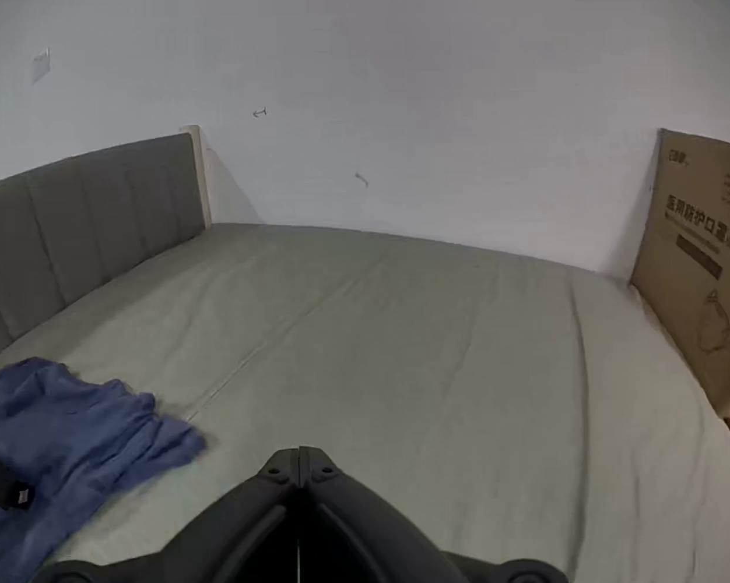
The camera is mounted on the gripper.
Is pixel [495, 205] set back farther from the camera than pixel [87, 332]? True or false?
True.
Work out how far pixel [466, 211] is from the camera's viewpoint. Report lengths in centimeters.
95.5cm.
How far is pixel [192, 379] from where the picture was taken (centimeters)?
41.8cm.
Along the viewing direction, how far away is pixel [81, 552] (centimeters)?
16.8cm.
Give me the range from the camera to pixel [124, 162]. Report lengths in centimeters.
71.0cm.
i need the depth for pixel [23, 459]
Report lengths in centimeters.
22.1cm.
What's the straight distance from pixel [87, 332] over to pixel [124, 162] (centimeters)?
51.9cm.
